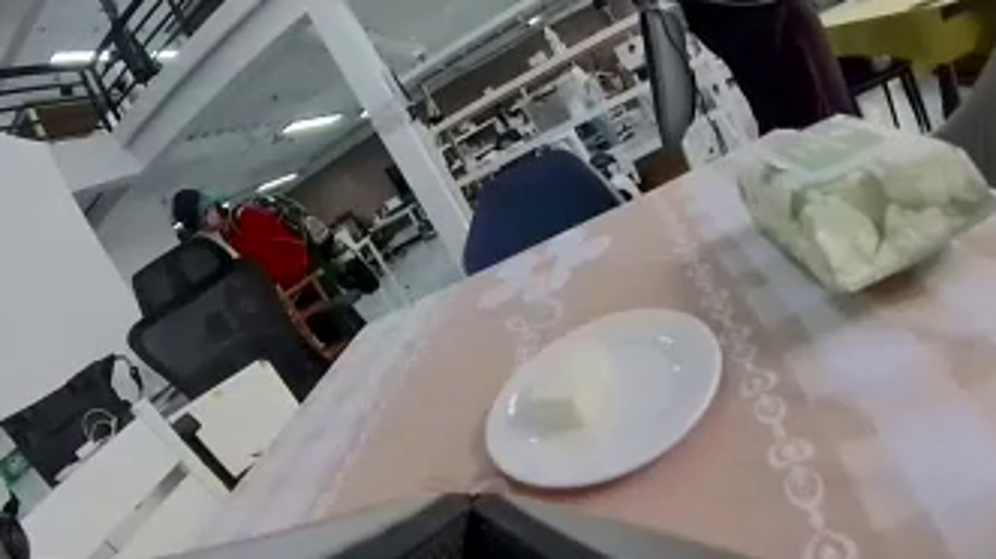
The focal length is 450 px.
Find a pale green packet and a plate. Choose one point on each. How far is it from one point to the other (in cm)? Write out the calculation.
Pale green packet: pixel (871, 199), depth ~ 19.0 cm
Plate: pixel (606, 395), depth ~ 25.9 cm
Offset across the image ~ 16.9 cm
Depth offset = 25.9 - 19.0 = 6.9 cm
Distance = sqrt(offset across the image**2 + depth offset**2) = sqrt(16.9**2 + 6.9**2) = 18.3 cm
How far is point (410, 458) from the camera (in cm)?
31.6
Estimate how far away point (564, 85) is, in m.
2.898
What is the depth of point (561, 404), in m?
0.274
